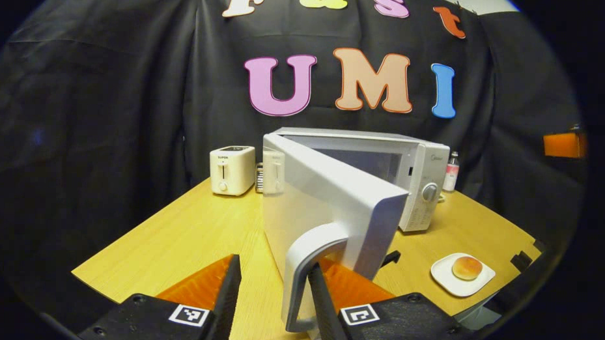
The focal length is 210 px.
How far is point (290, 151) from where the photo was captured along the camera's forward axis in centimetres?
24.0

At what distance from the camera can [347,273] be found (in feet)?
0.367

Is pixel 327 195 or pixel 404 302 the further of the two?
pixel 327 195

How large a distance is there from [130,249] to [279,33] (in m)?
0.992

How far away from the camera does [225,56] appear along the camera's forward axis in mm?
741

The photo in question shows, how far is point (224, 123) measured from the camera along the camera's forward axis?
2.666 feet

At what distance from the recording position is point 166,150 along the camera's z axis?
0.711m

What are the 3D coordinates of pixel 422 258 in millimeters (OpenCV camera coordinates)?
(260, 206, 348)

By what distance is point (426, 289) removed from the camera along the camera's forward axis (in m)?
0.256

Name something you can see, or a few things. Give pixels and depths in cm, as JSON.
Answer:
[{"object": "cream toaster", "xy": [232, 170], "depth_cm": 62.4}]

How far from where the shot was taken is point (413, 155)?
0.415m

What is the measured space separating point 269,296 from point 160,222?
357 millimetres

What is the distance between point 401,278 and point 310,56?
86.8 cm

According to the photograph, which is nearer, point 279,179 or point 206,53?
point 279,179

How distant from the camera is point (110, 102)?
0.406 m

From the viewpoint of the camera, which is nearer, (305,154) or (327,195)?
(327,195)

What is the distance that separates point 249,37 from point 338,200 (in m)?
0.923

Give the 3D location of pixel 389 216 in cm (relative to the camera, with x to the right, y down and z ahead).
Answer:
(5.3, 3.1, 11.5)
